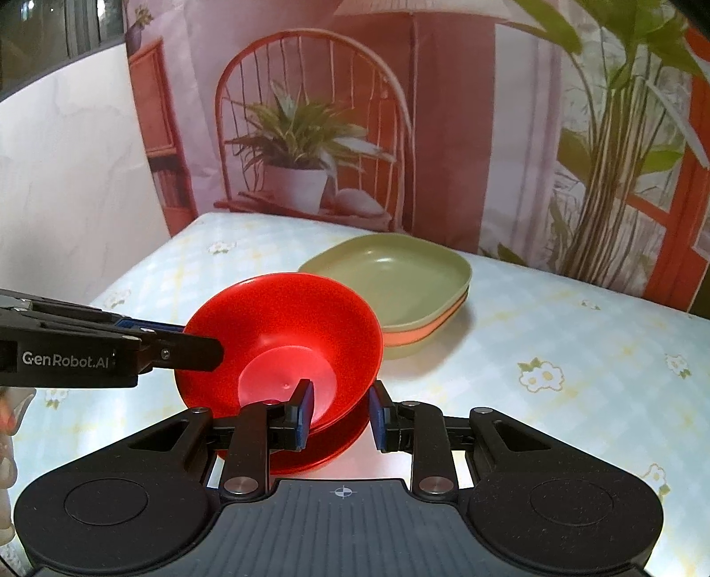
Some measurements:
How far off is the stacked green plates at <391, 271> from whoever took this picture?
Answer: about 35.2 centimeters
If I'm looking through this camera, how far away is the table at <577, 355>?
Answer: about 26.1 centimeters
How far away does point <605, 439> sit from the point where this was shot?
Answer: about 19.1 centimeters
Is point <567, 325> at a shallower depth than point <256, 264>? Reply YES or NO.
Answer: YES
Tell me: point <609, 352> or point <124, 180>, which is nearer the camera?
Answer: point <609, 352>
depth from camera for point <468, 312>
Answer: about 32.4 centimeters
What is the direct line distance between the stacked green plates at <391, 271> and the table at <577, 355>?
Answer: about 21.5 centimeters
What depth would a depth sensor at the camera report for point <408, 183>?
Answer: about 48.1 centimeters
